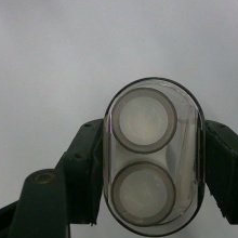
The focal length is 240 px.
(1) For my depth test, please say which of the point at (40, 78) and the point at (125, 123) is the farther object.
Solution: the point at (40, 78)
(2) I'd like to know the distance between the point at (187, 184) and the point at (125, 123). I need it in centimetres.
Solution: about 2.9 centimeters
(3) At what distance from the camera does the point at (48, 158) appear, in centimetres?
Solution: about 15.0 centimeters
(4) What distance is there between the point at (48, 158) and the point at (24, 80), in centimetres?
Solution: about 5.3 centimeters
